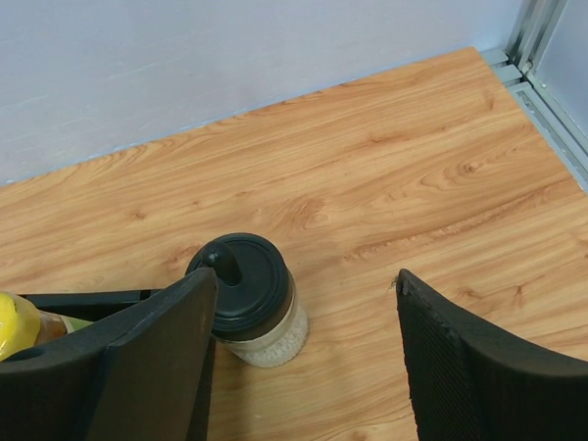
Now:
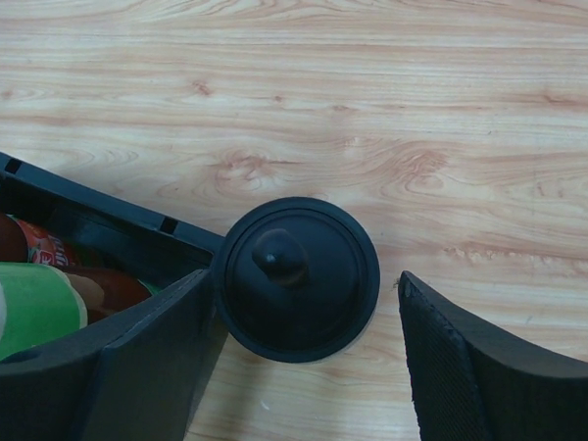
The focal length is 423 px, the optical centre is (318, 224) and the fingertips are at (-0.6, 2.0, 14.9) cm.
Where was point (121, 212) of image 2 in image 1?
[103, 300]
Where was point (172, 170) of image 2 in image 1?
[133, 277]
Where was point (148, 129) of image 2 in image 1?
[105, 257]
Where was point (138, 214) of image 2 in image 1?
[118, 296]
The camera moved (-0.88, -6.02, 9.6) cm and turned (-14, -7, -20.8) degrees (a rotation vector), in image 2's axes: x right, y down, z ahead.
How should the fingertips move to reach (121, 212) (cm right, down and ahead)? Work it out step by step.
In image 1: (103, 300)
Lens distortion: small
With the camera's turn undone = (103, 300) rotated by (14, 7, 20.8) degrees = (168, 128)
Disparity in y = 128 − 212 = -84 px
Pixels from centre = 128 − 224 = -96 px
Depth = (focal length × move down − pixels from centre × move ahead) ÷ disparity = (423 × (-6.02) − (-96) × 9.6) ÷ (-84) = (-2546.46 − (-921.6)) ÷ (-84) = -1624.86 ÷ (-84) = 19.3 cm
Right of the camera = (x − centre x) × depth ÷ focal length = (121 − 318) × 19.3 ÷ 423 = -9.0 cm
Down from the camera = (y − centre y) × depth ÷ focal length = (212 − 224) × 19.3 ÷ 423 = -0.5 cm
Offset = (right, down, depth) − fingertips = (-9.0, -0.5, 19.3) − (-0.6, 2.0, 14.9) = (-8.4, -2.5, 4.4) cm
If I closed now, would that point be between the fingertips? no
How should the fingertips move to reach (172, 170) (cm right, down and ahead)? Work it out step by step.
In image 1: (133, 277)
Lens distortion: small
With the camera's turn undone = (133, 277) rotated by (14, 7, 20.8) degrees = (200, 117)
Disparity in y = 117 − 170 = -53 px
Pixels from centre = 117 − 224 = -107 px
Depth = (focal length × move down − pixels from centre × move ahead) ÷ disparity = (423 × (-6.02) − (-107) × 9.6) ÷ (-53) = (-2546.46 − (-1027.2)) ÷ (-53) = -1519.26 ÷ (-53) = 28.7 cm
Right of the camera = (x − centre x) × depth ÷ focal length = (172 − 318) × 28.7 ÷ 423 = -9.9 cm
Down from the camera = (y − centre y) × depth ÷ focal length = (170 − 224) × 28.7 ÷ 423 = -3.7 cm
Offset = (right, down, depth) − fingertips = (-9.9, -3.7, 28.7) − (-0.6, 2.0, 14.9) = (-9.3, -5.7, 13.8) cm
If I closed now, would that point be between the fingertips? no
